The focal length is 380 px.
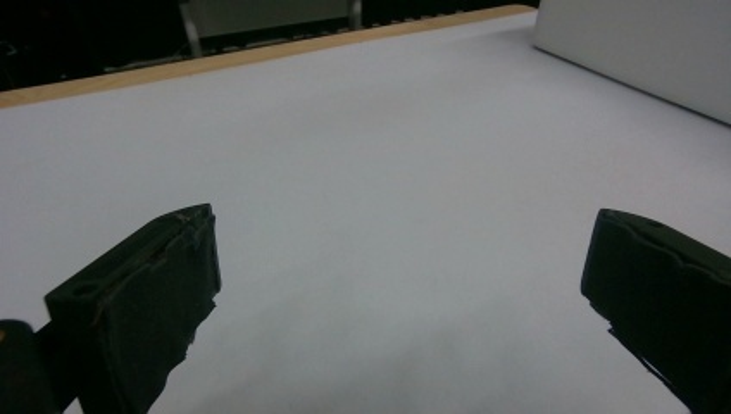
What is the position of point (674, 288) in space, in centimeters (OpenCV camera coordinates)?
(5.5, 1.4, 6.6)

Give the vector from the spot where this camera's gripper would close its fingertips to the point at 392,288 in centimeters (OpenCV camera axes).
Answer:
(0.4, 3.4, 7.7)

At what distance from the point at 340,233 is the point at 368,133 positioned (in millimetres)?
112

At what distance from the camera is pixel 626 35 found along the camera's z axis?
1.173ft

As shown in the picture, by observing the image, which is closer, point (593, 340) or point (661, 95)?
point (593, 340)

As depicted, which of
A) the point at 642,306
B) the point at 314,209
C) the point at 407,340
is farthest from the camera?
the point at 314,209

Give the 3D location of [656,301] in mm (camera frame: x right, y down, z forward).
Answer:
(55, 18, 70)

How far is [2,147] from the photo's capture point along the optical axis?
0.273 meters

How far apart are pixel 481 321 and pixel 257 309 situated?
0.107 m

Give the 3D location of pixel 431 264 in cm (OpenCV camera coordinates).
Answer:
(3.6, 3.1, 20.3)

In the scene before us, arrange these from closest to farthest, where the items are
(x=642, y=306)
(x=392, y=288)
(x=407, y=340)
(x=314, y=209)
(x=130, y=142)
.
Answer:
(x=642, y=306), (x=407, y=340), (x=392, y=288), (x=314, y=209), (x=130, y=142)

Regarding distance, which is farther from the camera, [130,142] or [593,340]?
[130,142]

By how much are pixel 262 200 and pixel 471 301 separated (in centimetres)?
13.8

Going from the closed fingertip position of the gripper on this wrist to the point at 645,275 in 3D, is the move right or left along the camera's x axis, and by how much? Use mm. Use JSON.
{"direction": "right", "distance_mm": 44}

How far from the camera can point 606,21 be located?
369 mm

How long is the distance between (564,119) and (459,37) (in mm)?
215

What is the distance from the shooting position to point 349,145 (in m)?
0.287

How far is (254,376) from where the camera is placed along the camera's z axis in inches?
6.13

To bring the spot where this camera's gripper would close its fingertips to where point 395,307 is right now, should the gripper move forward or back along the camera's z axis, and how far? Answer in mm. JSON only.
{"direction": "forward", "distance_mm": 69}

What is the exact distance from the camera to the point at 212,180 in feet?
0.827

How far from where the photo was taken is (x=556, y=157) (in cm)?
28.2

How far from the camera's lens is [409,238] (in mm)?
217

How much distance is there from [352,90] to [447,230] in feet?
0.639

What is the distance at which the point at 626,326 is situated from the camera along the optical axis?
7.7 centimetres

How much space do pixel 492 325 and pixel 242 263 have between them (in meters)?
0.130

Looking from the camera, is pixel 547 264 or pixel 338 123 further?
pixel 338 123

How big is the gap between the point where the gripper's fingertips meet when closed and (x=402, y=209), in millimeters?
122
